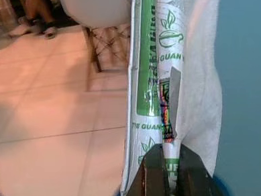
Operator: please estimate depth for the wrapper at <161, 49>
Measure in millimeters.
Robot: Its depth is about 109 millimeters.
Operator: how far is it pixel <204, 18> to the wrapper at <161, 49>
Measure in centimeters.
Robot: They're about 4.1 centimeters apart.
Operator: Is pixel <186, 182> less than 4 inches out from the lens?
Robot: Yes
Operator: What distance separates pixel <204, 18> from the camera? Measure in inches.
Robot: Estimated at 5.3 inches.
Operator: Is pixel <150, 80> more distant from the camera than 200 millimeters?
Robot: No
